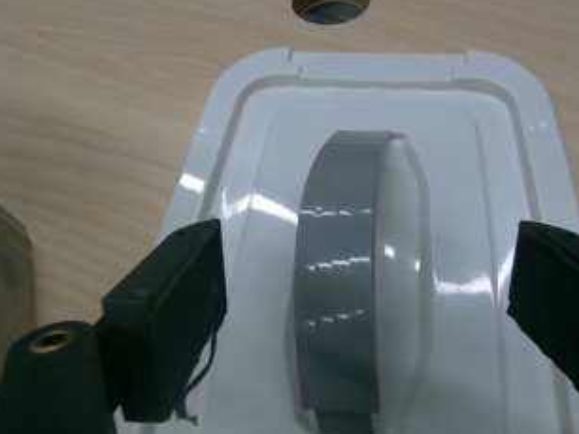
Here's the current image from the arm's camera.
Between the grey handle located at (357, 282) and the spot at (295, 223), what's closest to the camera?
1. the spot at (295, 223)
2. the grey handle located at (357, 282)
2. the grey handle located at (357, 282)
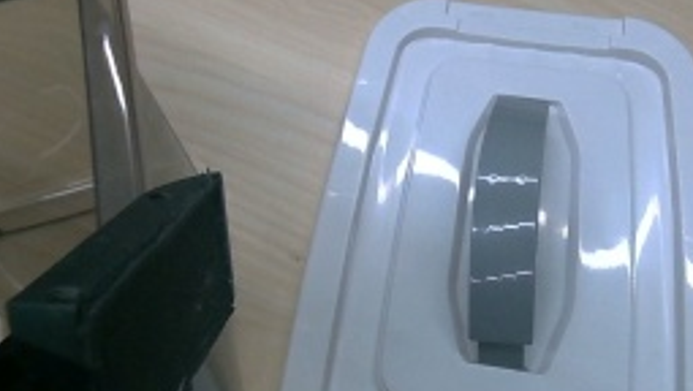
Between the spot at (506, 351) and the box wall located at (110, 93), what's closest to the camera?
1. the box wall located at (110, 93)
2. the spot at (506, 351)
1. the box wall located at (110, 93)
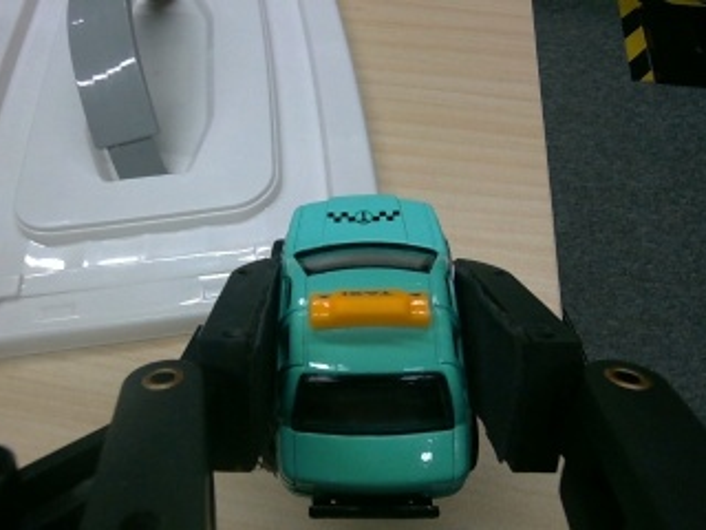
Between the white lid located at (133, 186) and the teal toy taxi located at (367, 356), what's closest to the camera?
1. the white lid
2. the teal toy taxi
2. the teal toy taxi
